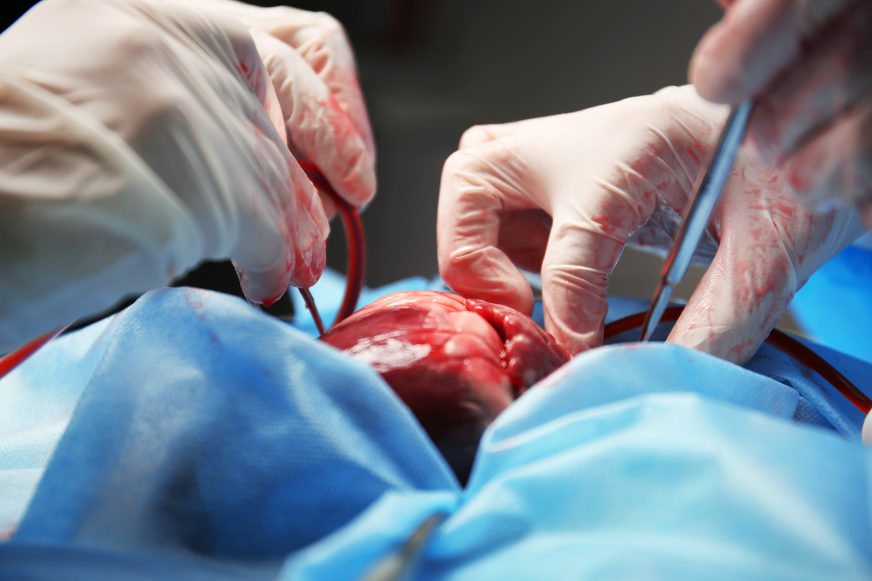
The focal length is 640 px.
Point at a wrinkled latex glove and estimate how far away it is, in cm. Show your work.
Pixel: (611, 208)
Opposite edges: (440, 194), (848, 242)
Apparent size = √((848 - 440)² + (242 - 194)²) = 411 px
Physical size ≈ 17.5 cm
Distance from the camera = focal length · physical size / apparent size = 640 · 17.5 / 411 = 27.3 cm
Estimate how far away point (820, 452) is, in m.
0.142
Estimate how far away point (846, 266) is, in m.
0.381
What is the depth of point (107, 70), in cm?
18.4
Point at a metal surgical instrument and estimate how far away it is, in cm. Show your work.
Pixel: (698, 214)
Opposite edges: (642, 339), (749, 99)
Apparent size = √((749 - 642)² + (339 - 99)²) = 263 px
Physical size ≈ 8.4 cm
Distance from the camera = focal length · physical size / apparent size = 640 · 8.4 / 263 = 20.4 cm
